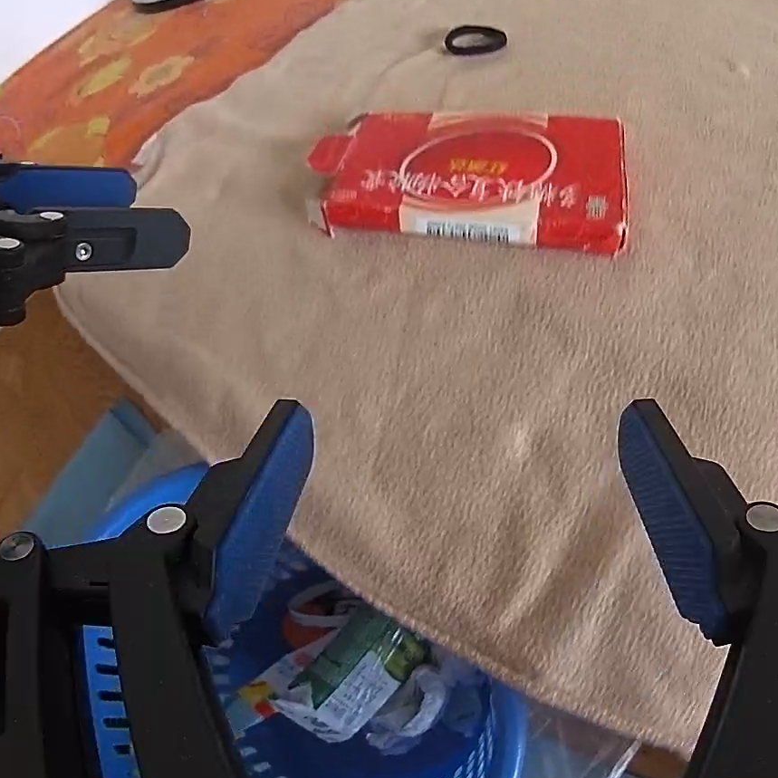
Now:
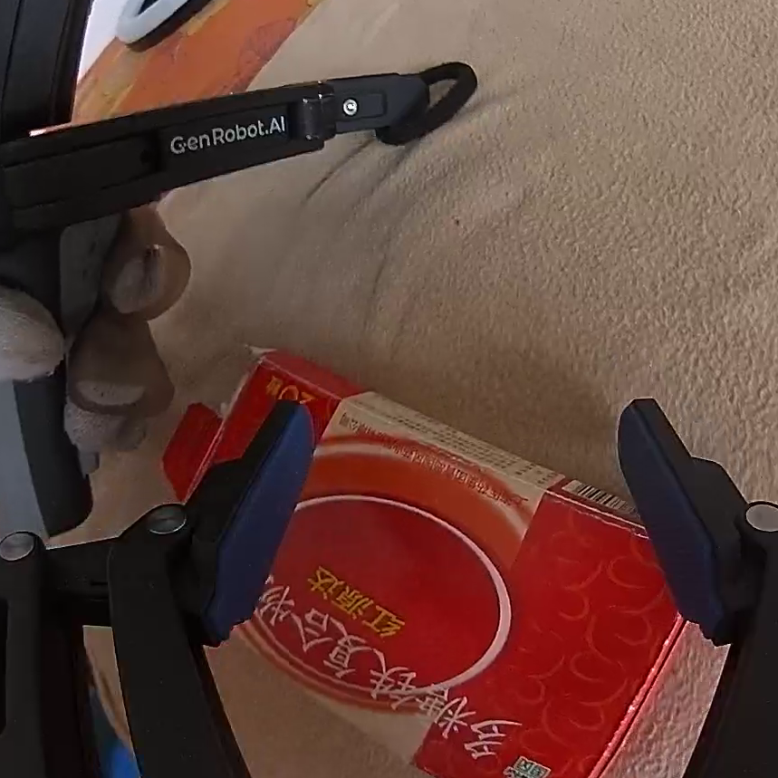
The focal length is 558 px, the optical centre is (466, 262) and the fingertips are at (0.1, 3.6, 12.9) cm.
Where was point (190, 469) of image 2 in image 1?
[335, 161]
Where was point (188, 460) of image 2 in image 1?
[334, 164]
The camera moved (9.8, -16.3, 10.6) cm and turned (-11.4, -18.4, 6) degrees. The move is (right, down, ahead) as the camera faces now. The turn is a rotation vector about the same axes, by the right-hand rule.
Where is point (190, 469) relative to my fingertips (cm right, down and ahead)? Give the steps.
In image 1: (335, 161)
Lens distortion: too large to triangulate
Depth by eye: about 14.5 cm
Right of the camera: about -8.3 cm
Down from the camera: about 6.2 cm
Offset = (right, down, depth) - fingertips = (-8.3, 6.2, 14.5) - (0.1, 3.6, 12.9) = (-8.4, 2.6, 1.6) cm
Between the fingers? no
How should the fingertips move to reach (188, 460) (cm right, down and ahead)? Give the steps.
In image 1: (334, 164)
Lens distortion: too large to triangulate
Depth by eye: about 14.8 cm
Right of the camera: about -8.5 cm
Down from the camera: about 6.1 cm
Offset = (right, down, depth) - fingertips = (-8.5, 6.1, 14.8) - (0.1, 3.6, 12.9) = (-8.6, 2.5, 1.9) cm
Between the fingers? no
